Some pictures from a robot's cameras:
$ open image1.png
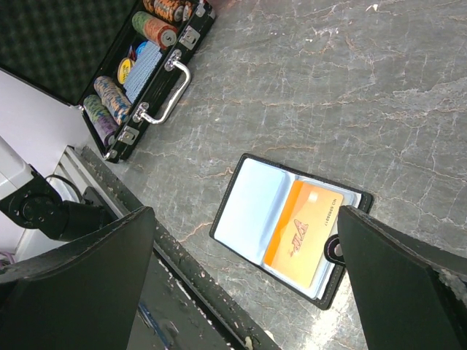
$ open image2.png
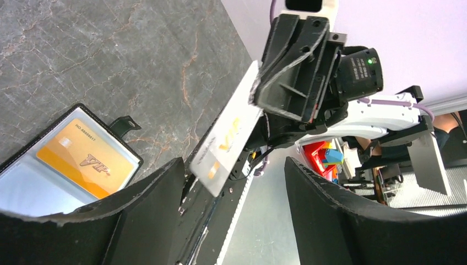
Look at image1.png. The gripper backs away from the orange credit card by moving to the left.
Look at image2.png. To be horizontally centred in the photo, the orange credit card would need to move right.
